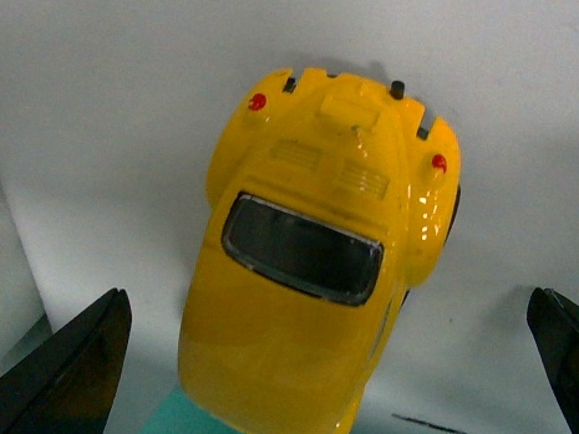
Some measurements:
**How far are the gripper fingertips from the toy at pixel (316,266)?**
Distance is 27 millimetres.

